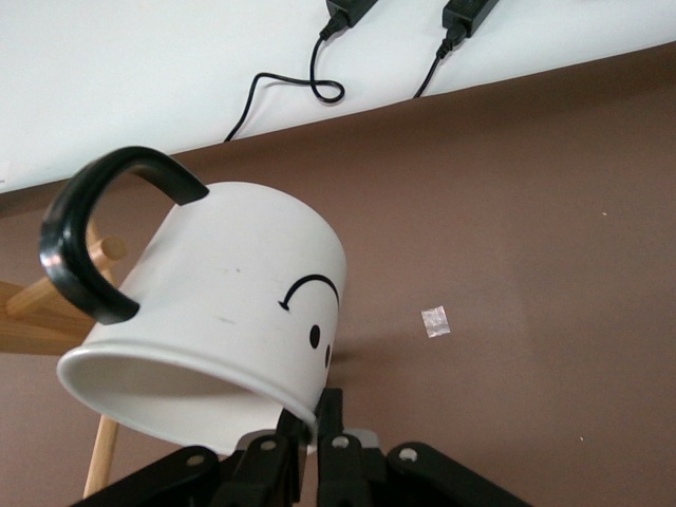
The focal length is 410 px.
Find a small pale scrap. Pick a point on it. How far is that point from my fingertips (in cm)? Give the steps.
Where the fingertips would meet: pixel (315, 412), depth ~ 16.4 cm
Small pale scrap: pixel (435, 319), depth ~ 44.5 cm
Ahead = object depth - fingertip depth = 44.5 - 16.4 = 28.1 cm
Right of the fingertips ~ 11.3 cm
Down from the fingertips ~ 0.4 cm
Straight-line distance = sqrt(ahead**2 + right**2 + down**2) = sqrt(28.1**2 + 11.3**2 + 0.4**2) = 30.3 cm
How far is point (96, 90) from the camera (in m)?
0.646
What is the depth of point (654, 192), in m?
0.438
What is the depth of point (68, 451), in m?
0.480
